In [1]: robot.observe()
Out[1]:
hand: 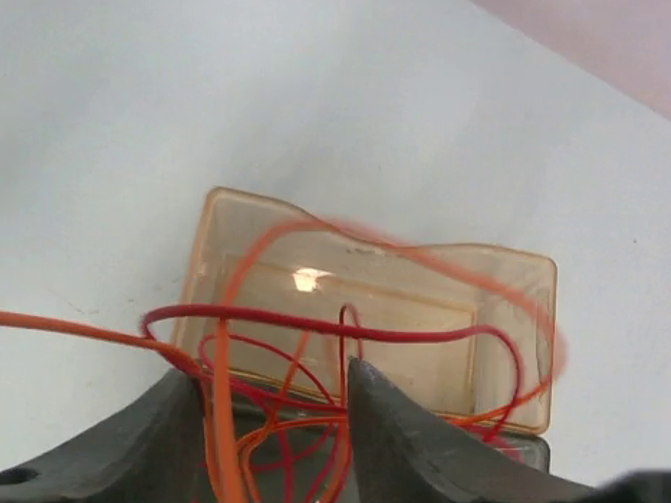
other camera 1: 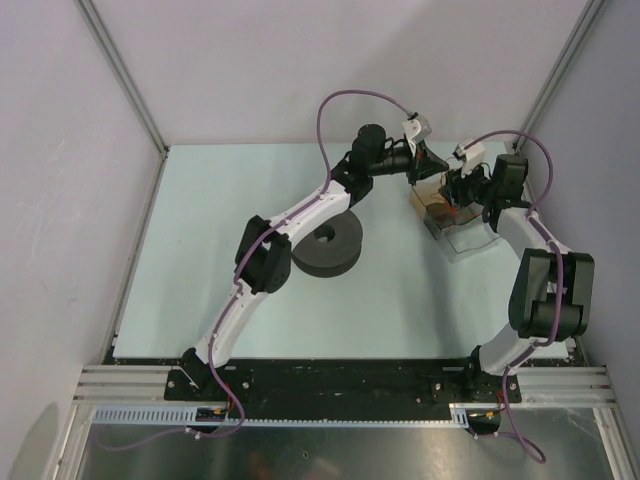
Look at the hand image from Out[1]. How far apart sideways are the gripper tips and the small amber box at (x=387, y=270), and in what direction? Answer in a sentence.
It's 5.8 cm to the right.
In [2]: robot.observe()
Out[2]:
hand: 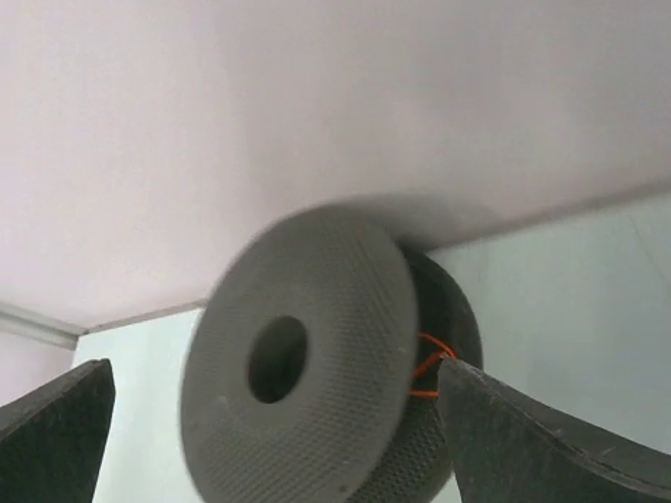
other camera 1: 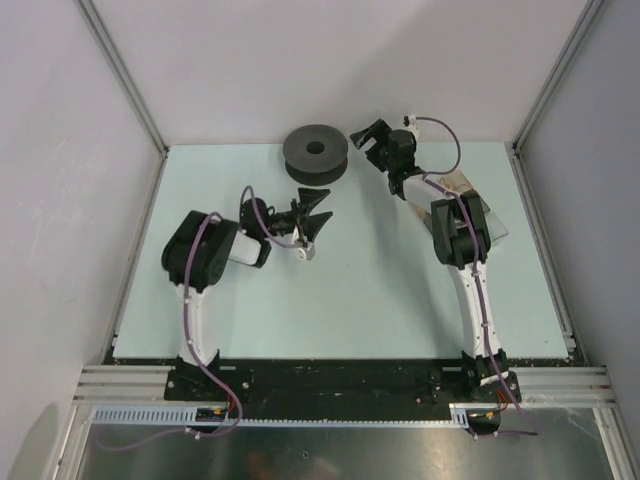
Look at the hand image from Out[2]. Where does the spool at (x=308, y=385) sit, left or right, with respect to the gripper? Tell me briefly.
right
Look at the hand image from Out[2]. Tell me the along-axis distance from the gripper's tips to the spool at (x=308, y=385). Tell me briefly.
Estimated 8.4 cm.
